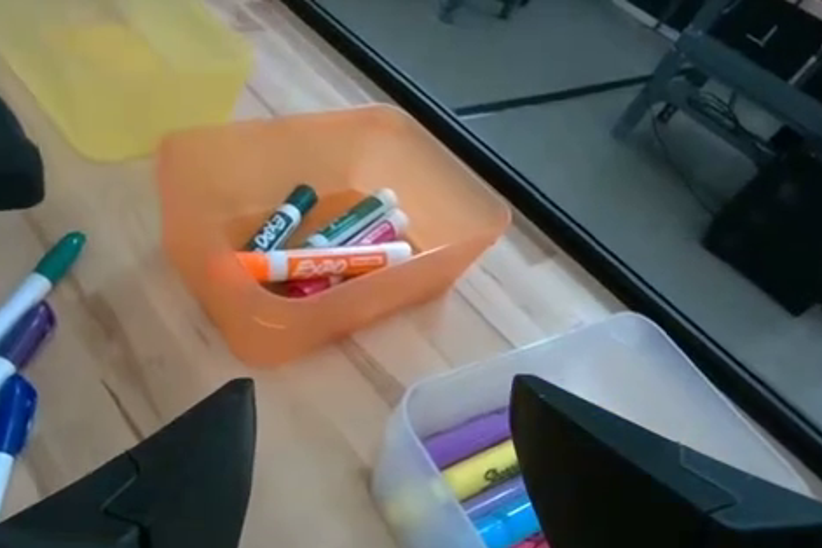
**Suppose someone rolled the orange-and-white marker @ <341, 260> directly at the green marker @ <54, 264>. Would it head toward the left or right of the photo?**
Left.

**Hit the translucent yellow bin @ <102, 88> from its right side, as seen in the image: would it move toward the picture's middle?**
No.

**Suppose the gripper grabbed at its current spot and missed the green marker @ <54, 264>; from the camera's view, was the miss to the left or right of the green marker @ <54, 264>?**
Right.

